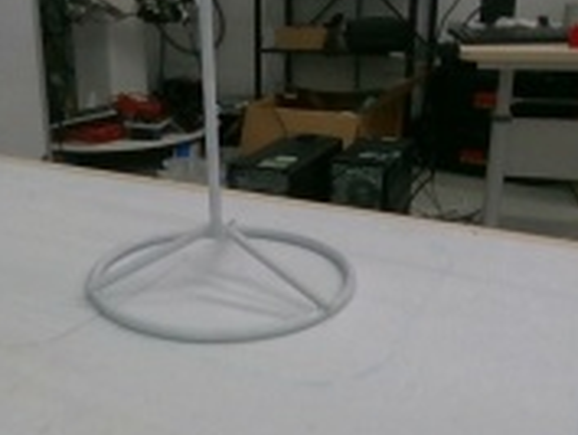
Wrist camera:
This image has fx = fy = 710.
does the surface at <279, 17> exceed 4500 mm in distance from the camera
No.
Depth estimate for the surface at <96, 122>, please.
Close to 322.8 cm.
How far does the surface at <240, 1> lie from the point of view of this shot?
Close to 349.2 cm.
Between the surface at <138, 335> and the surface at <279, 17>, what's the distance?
My estimate is 330.9 cm.
